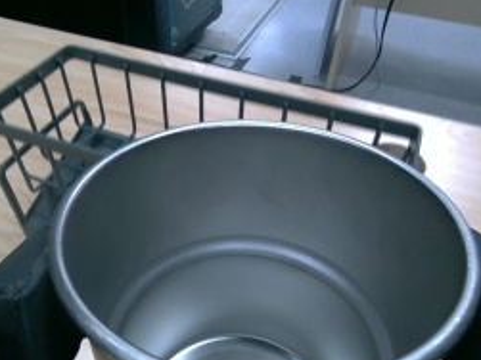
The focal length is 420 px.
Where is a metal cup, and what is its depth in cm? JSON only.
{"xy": [267, 259], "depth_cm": 11.9}
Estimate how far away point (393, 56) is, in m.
1.913
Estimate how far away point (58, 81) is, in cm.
44.4
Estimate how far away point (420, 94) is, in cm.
169.4
